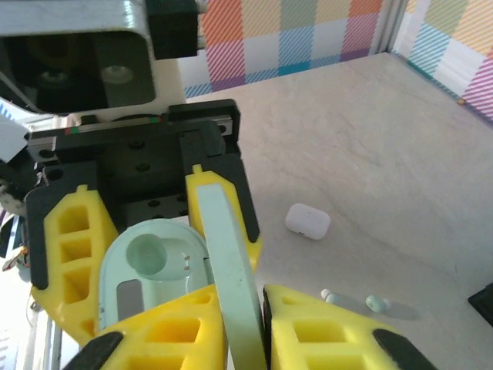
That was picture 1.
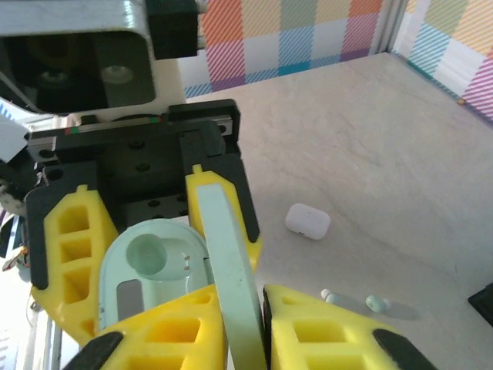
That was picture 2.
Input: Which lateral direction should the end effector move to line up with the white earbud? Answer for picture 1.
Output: right
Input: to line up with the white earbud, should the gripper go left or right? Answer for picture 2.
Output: right
